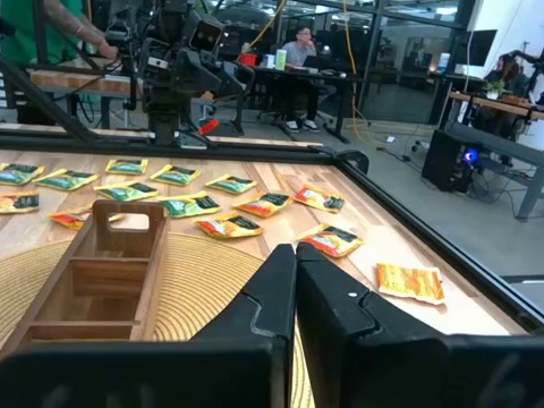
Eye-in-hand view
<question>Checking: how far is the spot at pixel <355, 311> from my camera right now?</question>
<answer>I'd estimate 6.7 centimeters.</answer>
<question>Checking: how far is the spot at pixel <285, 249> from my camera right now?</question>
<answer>I'd estimate 10.0 centimeters.</answer>
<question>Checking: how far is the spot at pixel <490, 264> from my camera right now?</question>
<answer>I'd estimate 217.4 centimeters.</answer>
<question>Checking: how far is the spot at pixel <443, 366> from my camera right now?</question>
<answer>I'd estimate 3.7 centimeters.</answer>
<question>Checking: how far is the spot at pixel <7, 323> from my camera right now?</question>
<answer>I'd estimate 28.7 centimeters.</answer>
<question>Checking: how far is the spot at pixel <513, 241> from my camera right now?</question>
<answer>I'd estimate 250.8 centimeters.</answer>
